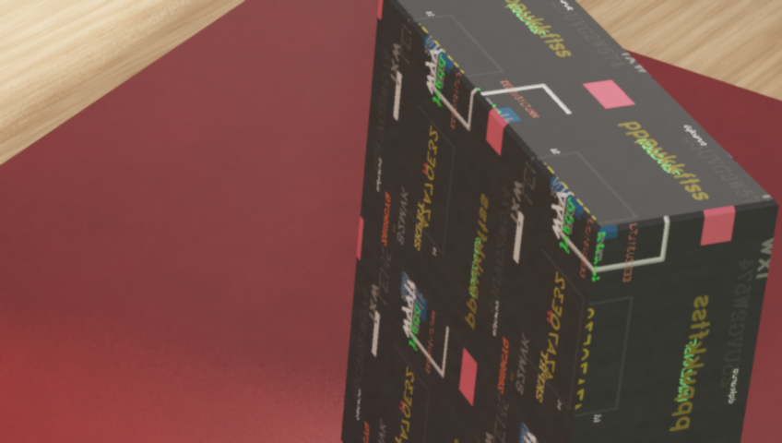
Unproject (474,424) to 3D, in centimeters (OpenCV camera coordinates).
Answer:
(1.5, 3.7, 60.7)

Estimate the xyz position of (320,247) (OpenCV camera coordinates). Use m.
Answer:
(-0.018, 0.007, 0.856)

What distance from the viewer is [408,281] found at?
62.6 centimetres

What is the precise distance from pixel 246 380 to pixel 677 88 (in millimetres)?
205

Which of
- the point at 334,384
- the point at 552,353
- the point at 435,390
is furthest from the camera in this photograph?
the point at 334,384

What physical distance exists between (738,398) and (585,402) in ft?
0.103

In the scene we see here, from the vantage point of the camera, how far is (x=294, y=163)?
2.928 ft

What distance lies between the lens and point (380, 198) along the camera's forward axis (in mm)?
634

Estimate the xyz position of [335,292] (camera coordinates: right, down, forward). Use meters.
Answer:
(-0.014, 0.018, 0.838)

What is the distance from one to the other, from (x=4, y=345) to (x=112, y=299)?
3.5 centimetres

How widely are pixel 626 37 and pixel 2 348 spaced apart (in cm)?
25.5

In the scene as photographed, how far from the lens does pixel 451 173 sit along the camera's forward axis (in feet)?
1.970

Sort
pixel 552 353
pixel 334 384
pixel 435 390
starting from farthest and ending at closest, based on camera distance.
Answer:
pixel 334 384 → pixel 435 390 → pixel 552 353

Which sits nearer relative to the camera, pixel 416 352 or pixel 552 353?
pixel 552 353

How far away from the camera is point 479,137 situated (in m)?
0.587

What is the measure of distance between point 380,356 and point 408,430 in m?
0.017

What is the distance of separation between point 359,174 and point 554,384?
0.323 meters

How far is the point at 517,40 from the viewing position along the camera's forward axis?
60.4 centimetres

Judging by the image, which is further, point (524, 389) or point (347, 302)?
point (347, 302)

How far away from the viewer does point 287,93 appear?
0.926 metres

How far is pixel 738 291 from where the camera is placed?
56.7 centimetres

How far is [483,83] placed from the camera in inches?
23.17

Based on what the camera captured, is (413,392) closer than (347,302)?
Yes
